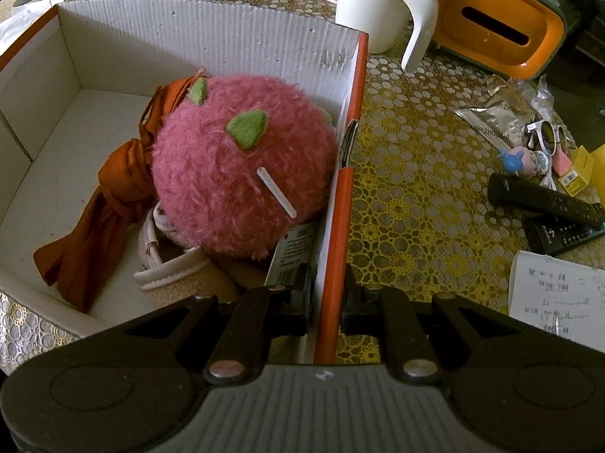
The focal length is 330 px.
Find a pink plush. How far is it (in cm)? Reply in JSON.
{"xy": [213, 196], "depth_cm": 12.9}
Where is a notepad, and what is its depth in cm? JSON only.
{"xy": [546, 285], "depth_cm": 24.7}
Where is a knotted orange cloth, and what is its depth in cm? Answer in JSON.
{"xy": [83, 258], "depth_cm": 17.1}
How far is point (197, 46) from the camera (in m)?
0.228
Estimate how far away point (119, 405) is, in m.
0.039
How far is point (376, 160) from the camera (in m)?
0.291
